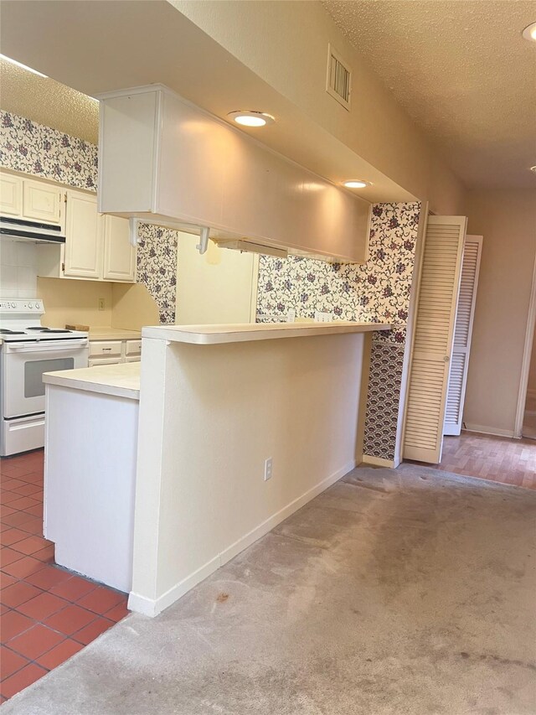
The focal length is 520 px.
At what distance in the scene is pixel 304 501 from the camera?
130 inches

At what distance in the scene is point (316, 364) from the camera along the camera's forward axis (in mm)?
3266

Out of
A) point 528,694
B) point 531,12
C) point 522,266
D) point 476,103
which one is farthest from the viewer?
point 522,266

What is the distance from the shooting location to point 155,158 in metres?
1.99

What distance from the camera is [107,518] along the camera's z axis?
7.46 ft

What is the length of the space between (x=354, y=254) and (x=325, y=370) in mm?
1015

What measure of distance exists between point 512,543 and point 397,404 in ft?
4.49

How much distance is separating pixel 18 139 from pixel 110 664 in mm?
3723

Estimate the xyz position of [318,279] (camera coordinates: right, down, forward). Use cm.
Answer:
(40, -62, 416)

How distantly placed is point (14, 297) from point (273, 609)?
3.38 meters

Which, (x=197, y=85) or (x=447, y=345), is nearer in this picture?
(x=197, y=85)

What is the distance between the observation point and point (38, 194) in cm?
407

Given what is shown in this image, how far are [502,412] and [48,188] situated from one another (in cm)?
499

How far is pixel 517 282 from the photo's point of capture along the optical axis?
5.52 meters

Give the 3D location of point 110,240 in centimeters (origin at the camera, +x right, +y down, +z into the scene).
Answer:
(-143, -106, 475)

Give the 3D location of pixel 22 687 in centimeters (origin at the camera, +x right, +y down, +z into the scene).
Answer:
(-79, 107, 168)

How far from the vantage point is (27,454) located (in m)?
3.97

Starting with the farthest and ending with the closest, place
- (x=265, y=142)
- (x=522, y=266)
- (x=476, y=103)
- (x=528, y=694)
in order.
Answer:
(x=522, y=266) > (x=476, y=103) > (x=265, y=142) > (x=528, y=694)

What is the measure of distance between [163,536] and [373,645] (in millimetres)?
909

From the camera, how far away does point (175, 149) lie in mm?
2070

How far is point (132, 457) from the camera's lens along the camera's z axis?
218 centimetres

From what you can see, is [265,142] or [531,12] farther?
[265,142]

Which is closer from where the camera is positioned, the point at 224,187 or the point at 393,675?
the point at 393,675
